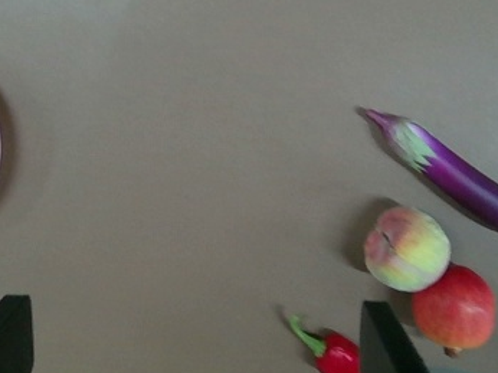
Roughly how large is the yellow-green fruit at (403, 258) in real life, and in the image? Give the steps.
Physical span ~ 7.4 cm
Opposite edges: (390, 285), (425, 214)
Apparent span = sqrt((425 - 390)**2 + (285 - 214)**2) = 79 px
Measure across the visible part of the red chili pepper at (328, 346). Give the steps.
Physical span ~ 4.0 cm
Opposite edges: (318, 368), (336, 332)
Apparent span = sqrt((336 - 318)**2 + (368 - 332)**2) = 40 px
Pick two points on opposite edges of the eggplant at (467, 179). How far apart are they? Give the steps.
Physical span ~ 3.8 cm
Opposite edges: (454, 201), (475, 168)
Apparent span = sqrt((475 - 454)**2 + (201 - 168)**2) = 39 px
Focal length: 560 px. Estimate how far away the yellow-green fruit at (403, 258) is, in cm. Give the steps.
Distance = focal length * physical span / apparent span = 560 * 7.4 / 79 = 52.5 cm
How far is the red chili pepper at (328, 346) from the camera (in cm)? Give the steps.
Distance = focal length * physical span / apparent span = 560 * 4.0 / 40 = 56.0 cm
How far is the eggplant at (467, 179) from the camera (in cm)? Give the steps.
Distance = focal length * physical span / apparent span = 560 * 3.8 / 39 = 54.6 cm
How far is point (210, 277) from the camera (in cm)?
57.5
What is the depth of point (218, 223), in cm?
57.0
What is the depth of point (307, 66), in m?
0.556
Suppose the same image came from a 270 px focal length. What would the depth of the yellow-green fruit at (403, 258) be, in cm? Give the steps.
Distance = focal length * physical span / apparent span = 270 * 7.4 / 79 = 25.3 cm
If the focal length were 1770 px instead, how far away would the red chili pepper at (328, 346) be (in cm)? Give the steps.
Distance = focal length * physical span / apparent span = 1770 * 4.0 / 40 = 177.0 cm
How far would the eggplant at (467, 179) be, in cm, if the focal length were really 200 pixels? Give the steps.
Distance = focal length * physical span / apparent span = 200 * 3.8 / 39 = 19.5 cm
